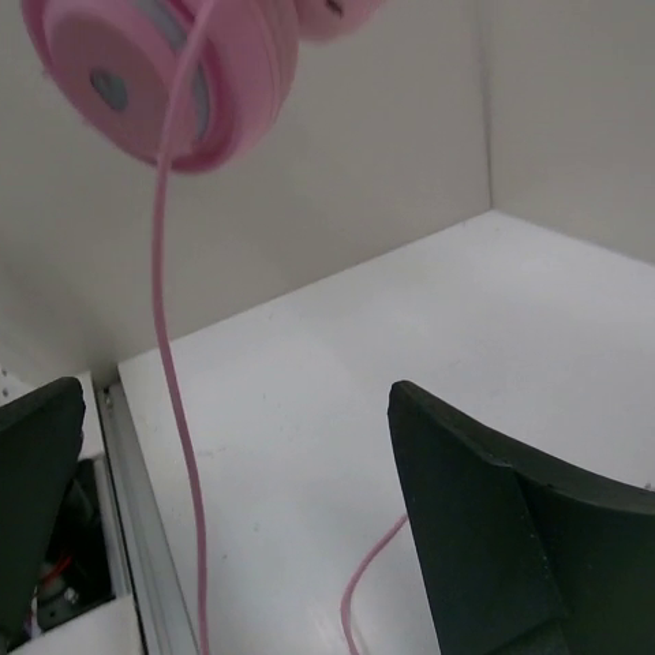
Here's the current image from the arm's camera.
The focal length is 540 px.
**How far would the fingers have to move in a straight line to touch the headphones? A rough figure will do.**
125 mm

